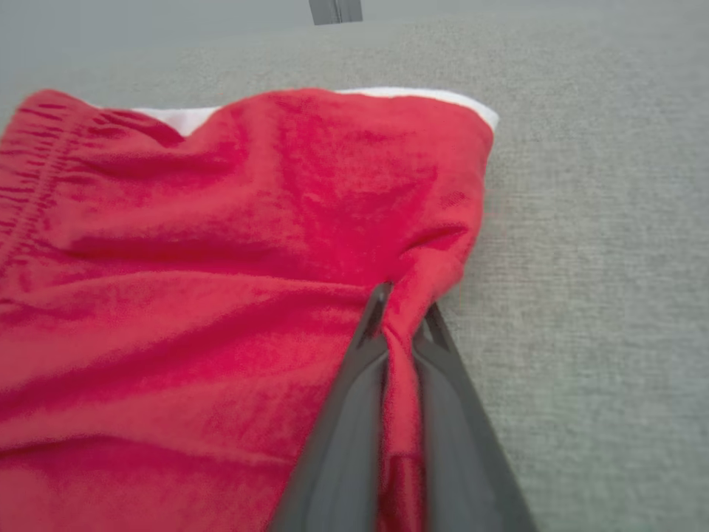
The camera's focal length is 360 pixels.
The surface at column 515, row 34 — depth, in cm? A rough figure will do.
That's 21 centimeters.
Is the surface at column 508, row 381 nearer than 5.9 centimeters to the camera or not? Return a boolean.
False
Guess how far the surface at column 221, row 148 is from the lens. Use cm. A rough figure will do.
Estimated at 13 centimeters.
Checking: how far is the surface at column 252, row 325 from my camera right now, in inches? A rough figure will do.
It's roughly 4 inches from the lens.
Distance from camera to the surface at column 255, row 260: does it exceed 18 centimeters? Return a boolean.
False
